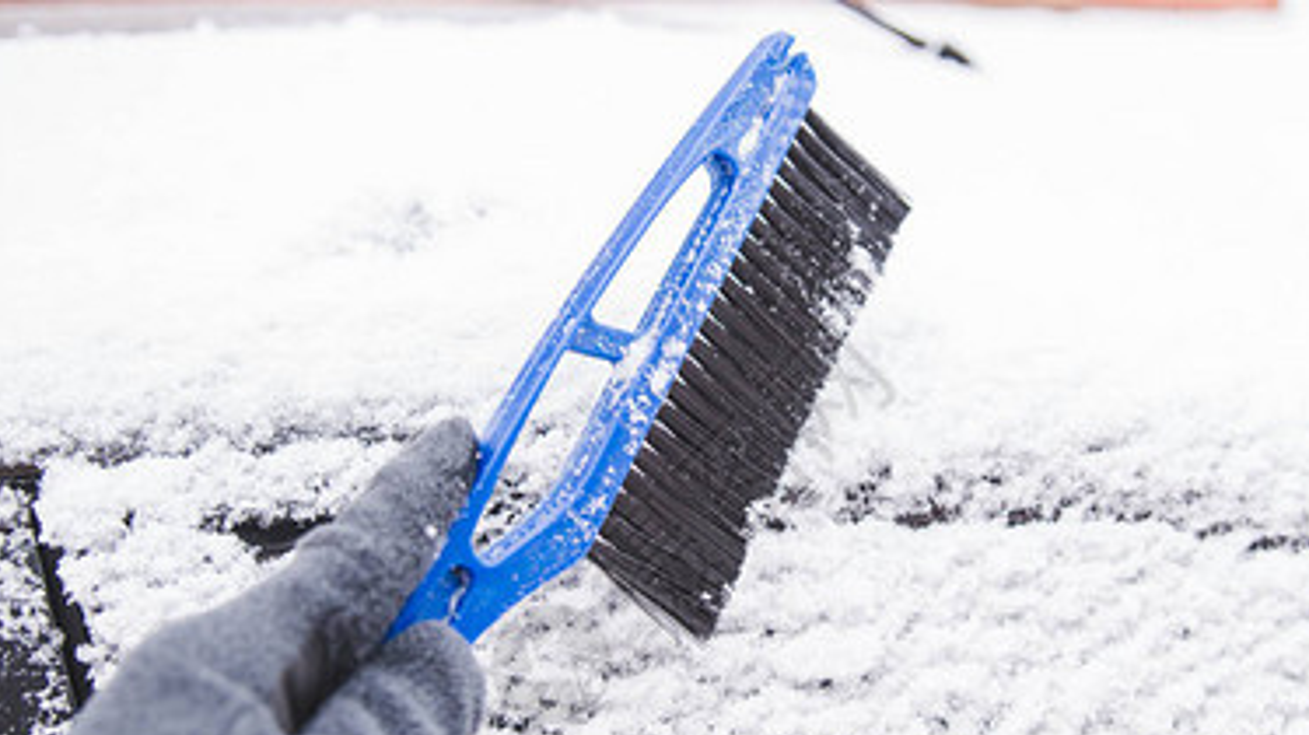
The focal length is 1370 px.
Q: Measure the brush head for me, longest side.
A: 18.3 centimeters
Q: Let's figure out how wide the blue snow brush is.
A: 9.5 centimeters
Q: Edge to edge, how wide is the brush head?
A: 4.9 centimeters
